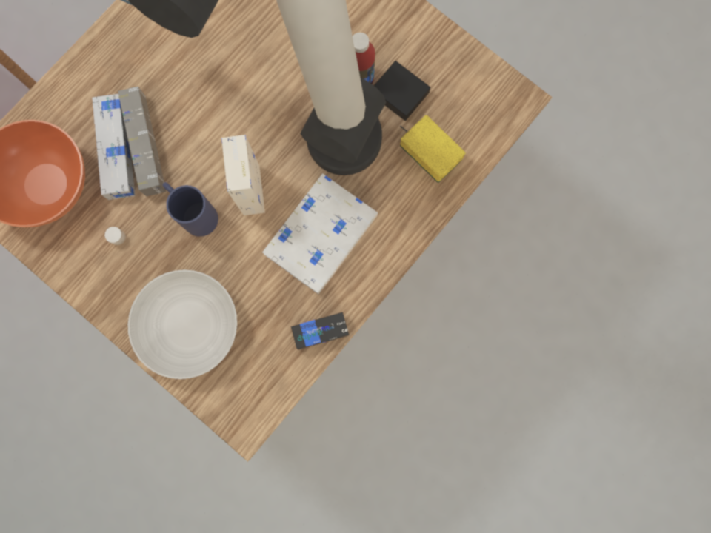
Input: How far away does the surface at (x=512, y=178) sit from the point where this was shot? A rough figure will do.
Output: 7 feet
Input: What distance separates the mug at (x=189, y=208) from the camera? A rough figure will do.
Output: 4 feet
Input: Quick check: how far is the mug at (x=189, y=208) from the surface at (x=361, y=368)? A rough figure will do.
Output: 3 feet
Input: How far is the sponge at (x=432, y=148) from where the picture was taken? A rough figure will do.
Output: 4 feet
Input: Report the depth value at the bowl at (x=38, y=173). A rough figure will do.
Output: 4 feet
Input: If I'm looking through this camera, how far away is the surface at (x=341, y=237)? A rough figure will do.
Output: 4 feet
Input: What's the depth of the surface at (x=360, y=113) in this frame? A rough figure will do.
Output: 4 feet
